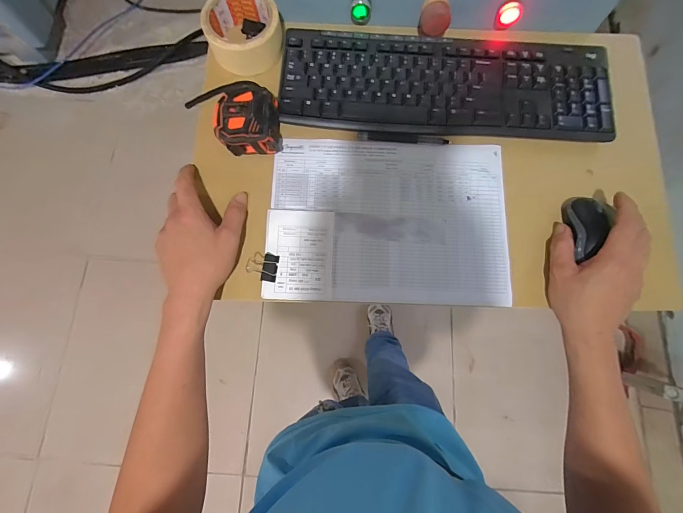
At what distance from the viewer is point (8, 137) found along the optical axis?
1.616 m

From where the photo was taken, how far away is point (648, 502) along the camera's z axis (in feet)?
1.046

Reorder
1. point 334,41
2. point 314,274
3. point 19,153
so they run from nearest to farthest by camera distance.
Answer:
point 314,274 → point 334,41 → point 19,153

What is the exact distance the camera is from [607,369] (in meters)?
0.358

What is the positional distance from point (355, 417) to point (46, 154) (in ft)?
6.370

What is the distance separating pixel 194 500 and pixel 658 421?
1598 millimetres

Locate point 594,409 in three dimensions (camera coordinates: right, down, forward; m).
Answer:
(0.263, 0.159, 0.352)

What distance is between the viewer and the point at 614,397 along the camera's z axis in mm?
350

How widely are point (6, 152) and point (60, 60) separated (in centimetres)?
50.8

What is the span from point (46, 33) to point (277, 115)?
2012mm

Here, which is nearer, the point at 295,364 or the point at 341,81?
the point at 341,81

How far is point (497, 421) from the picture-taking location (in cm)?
137.7

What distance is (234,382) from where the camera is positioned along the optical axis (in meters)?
1.366

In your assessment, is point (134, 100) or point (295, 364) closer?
point (295, 364)

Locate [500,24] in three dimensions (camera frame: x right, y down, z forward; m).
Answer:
(0.214, -0.313, 0.458)

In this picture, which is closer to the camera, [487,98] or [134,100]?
[487,98]

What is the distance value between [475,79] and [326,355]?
1.178 m

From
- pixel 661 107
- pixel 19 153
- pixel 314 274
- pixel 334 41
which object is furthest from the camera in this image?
pixel 19 153

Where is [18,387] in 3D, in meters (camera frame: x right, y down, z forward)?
(-1.530, 0.619, 1.609)

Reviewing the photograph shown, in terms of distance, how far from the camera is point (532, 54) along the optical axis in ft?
1.470

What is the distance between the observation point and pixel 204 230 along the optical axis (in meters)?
0.370

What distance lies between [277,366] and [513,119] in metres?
1.256

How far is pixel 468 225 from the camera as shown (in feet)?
1.384
